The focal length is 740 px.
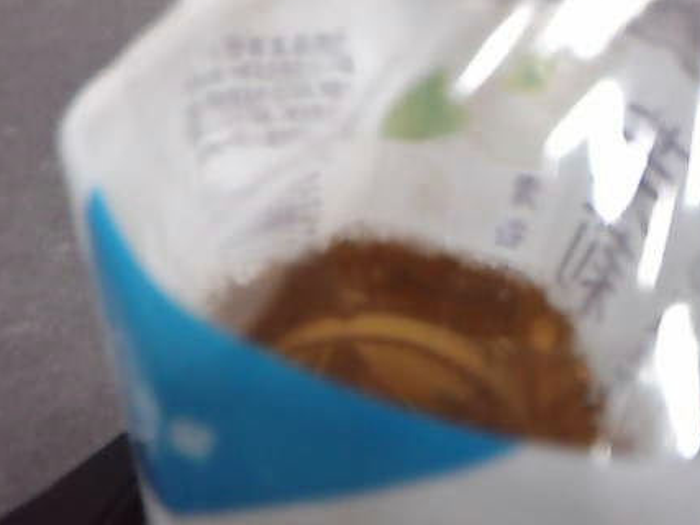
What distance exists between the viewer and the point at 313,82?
0.307m

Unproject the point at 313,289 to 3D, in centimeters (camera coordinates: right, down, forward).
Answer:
(-1.0, 0.7, 20.5)

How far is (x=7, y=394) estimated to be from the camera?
252 millimetres

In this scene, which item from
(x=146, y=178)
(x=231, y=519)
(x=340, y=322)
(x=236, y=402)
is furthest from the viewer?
(x=146, y=178)

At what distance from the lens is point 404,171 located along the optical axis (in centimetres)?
26.6

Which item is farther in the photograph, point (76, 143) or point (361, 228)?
point (76, 143)

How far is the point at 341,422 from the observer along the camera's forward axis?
0.325 ft

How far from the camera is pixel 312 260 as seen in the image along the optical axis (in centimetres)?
21.7

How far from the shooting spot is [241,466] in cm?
10.8

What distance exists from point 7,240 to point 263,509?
0.265 meters

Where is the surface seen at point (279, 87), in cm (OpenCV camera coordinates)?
(-2.9, -7.3, 30.7)

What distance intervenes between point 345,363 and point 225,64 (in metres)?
0.178

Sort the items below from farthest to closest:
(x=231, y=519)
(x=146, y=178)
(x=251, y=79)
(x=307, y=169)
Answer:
(x=251, y=79)
(x=146, y=178)
(x=307, y=169)
(x=231, y=519)

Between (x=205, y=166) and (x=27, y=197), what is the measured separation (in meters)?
0.104

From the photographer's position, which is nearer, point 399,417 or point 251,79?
point 399,417

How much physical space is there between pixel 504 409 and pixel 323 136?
0.119 meters

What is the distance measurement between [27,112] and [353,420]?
0.346 metres

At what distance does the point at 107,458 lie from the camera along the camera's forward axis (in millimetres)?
98

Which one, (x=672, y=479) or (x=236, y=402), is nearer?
(x=672, y=479)

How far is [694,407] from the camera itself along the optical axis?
19.0 centimetres

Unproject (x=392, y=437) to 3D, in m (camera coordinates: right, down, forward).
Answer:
(0.005, 0.022, 0.094)

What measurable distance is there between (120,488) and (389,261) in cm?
13.4

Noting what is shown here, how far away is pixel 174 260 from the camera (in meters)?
0.250
